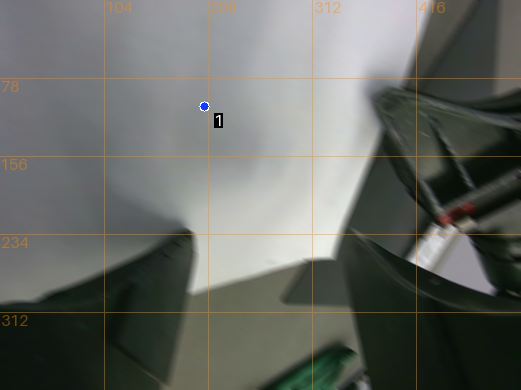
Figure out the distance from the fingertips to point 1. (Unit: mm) Approximately 64 millimeters
